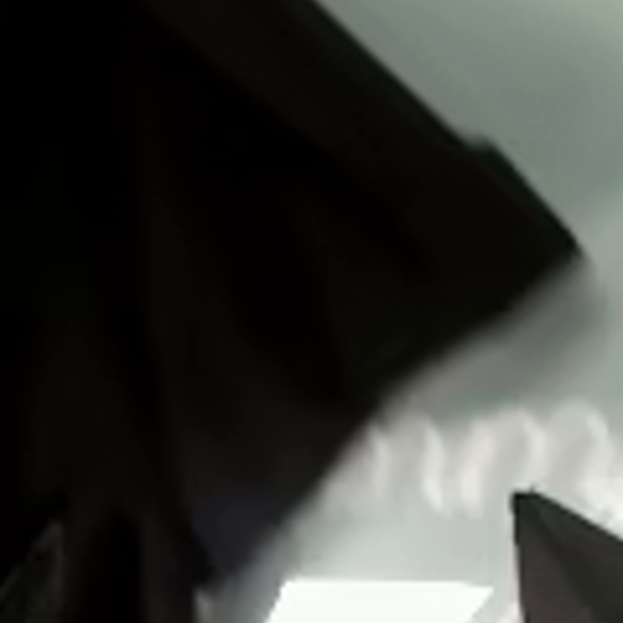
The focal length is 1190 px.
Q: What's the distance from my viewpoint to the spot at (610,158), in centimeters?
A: ~17.2 centimeters
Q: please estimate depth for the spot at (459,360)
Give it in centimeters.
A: ~20.0 centimeters
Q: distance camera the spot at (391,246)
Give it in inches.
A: ~7.8 inches
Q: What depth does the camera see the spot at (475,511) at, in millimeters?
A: ~211 millimeters
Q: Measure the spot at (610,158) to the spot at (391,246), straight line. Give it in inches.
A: ~1.6 inches
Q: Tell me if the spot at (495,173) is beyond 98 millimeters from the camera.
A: yes
